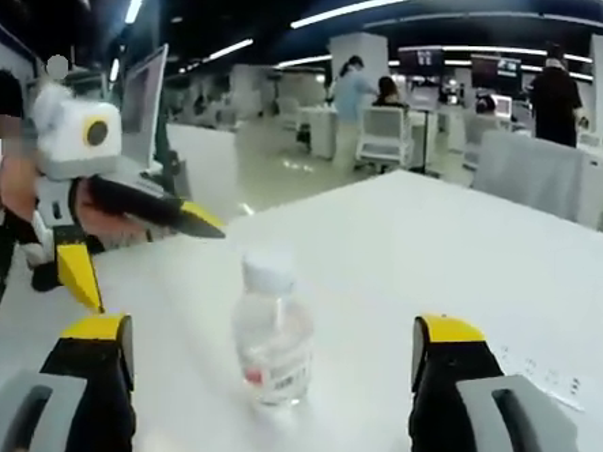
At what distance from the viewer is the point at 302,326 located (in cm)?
19.0

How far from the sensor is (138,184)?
0.773ft

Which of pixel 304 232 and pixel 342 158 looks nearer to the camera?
pixel 304 232

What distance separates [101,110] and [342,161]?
11.979 feet

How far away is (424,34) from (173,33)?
14.658 feet

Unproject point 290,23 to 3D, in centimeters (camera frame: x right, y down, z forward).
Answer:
(-9.7, -350.8, 414.7)

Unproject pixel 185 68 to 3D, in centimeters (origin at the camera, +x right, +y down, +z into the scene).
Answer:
(-191.4, -263.0, 404.5)

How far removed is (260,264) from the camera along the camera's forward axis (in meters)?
0.17

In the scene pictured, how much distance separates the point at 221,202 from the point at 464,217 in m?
1.77

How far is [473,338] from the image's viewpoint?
0.259 ft

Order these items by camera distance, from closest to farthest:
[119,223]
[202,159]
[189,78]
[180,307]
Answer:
[119,223] < [180,307] < [202,159] < [189,78]

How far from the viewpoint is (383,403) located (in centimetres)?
24.2

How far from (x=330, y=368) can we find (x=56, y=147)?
0.34 m

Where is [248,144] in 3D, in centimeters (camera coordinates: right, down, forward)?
(-89.8, -138.4, 473.8)

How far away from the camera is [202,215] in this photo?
0.834ft

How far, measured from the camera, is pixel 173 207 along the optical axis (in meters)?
0.24

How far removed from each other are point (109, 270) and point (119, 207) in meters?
0.28

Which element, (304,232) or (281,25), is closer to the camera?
(304,232)

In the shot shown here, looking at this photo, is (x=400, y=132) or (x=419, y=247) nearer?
(x=419, y=247)

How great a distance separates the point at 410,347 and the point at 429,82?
345.1cm

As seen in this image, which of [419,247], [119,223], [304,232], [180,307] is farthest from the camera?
[304,232]

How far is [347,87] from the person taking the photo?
10.111ft

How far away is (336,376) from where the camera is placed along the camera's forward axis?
280mm
